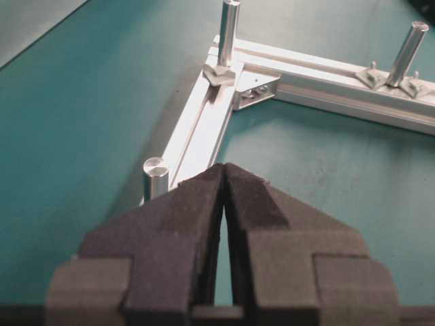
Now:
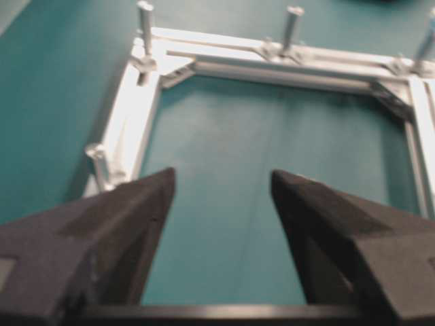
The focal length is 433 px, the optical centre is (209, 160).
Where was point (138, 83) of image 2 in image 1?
[209, 98]
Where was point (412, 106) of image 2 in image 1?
out of view
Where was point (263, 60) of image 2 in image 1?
[365, 88]
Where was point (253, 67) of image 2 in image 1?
[350, 97]
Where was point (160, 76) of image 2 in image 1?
[235, 93]
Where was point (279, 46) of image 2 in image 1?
[388, 74]
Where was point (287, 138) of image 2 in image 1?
[394, 189]
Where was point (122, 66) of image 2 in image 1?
[190, 78]
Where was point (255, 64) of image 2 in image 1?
[355, 92]
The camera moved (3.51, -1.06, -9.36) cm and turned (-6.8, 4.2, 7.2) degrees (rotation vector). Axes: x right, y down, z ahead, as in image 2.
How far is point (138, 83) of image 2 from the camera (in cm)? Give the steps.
Same point in image 1: (209, 98)
Lens distortion: small
With the camera's turn undone = (209, 98) rotated by (6.8, -4.2, -7.2) degrees = (166, 47)
Shift in y = 47 - 83 = -36 px
Pixels from centre = 47 - 160 = -113 px
Depth = (focal length * move down - pixels from centre * move ahead) / shift = (433 * (-1.06) - (-113) * (-9.36)) / (-36) = (-458.98 - 1057.68) / (-36) = -1516.66 / (-36) = 42.1 cm
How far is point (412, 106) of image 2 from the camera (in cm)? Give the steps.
Same point in image 1: out of view, so can't triangulate
Estimated depth: about 41.5 cm
